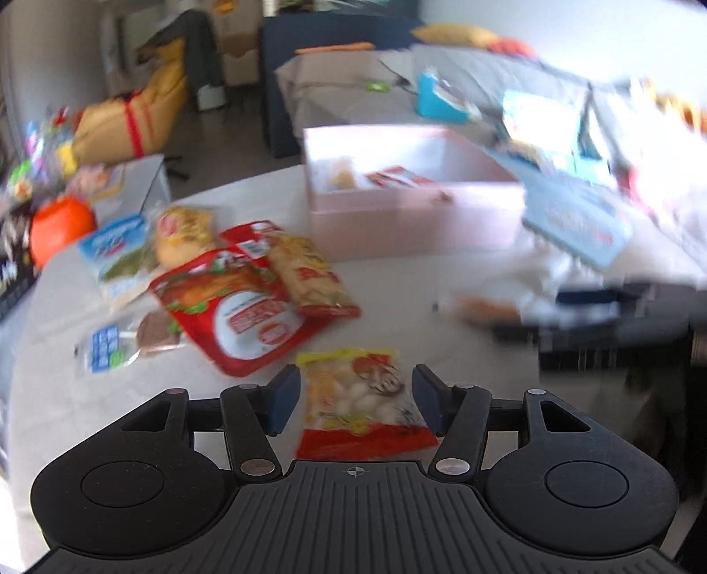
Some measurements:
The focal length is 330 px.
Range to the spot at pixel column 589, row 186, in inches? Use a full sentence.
Measured from the camera, the spot at pixel column 589, row 186 is 24.7 inches away.
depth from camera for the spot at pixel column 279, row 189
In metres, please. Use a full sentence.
The spot at pixel column 279, row 189 sits 0.395 metres from the camera.
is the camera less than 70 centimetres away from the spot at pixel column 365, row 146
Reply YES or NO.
YES
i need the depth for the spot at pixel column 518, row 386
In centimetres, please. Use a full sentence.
Relative to the camera, the spot at pixel column 518, row 386 sits at a depth of 19.3 centimetres.
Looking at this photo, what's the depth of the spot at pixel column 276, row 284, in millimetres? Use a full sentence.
From where the picture was taken, the spot at pixel column 276, row 284 is about 241 millimetres away.
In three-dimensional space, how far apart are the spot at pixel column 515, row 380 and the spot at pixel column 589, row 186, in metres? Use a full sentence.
distance from the spot at pixel column 515, row 380 to the spot at pixel column 589, row 186 is roughly 0.707 metres
